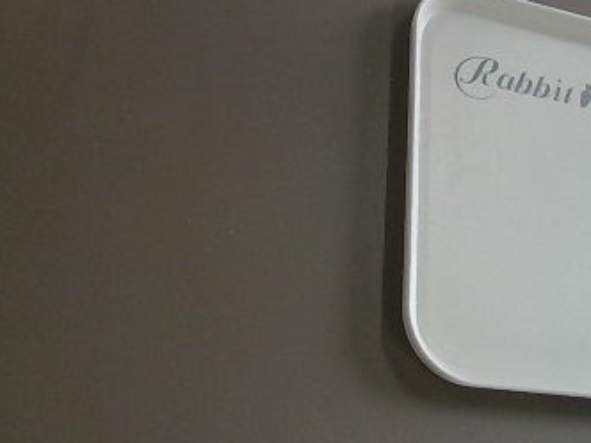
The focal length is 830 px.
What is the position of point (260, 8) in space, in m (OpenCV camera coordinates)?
(-0.017, -0.107, 0.422)

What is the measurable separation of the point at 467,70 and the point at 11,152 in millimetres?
229

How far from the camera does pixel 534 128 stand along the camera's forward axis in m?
0.439

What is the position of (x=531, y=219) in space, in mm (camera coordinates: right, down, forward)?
(122, -1, 419)

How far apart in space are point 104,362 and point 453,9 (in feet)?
0.850

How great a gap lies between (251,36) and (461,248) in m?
0.147

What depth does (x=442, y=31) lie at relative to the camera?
1.457 feet

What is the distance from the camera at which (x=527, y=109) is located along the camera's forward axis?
443mm

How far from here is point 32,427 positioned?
33.2cm

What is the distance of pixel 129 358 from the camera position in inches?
13.75

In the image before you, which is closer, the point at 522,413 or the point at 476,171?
the point at 522,413

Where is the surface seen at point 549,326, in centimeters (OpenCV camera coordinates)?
(12.6, 5.2, 40.0)

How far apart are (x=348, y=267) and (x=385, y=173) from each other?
0.054 metres

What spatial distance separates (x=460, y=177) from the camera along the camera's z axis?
0.417 metres

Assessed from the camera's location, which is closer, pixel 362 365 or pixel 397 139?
pixel 362 365

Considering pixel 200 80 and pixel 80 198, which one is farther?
pixel 200 80

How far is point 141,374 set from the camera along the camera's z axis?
0.348m

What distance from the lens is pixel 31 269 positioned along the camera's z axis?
352 millimetres

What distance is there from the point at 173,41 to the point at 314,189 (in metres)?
0.096

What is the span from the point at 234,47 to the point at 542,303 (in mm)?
198

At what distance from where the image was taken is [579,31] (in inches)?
18.40
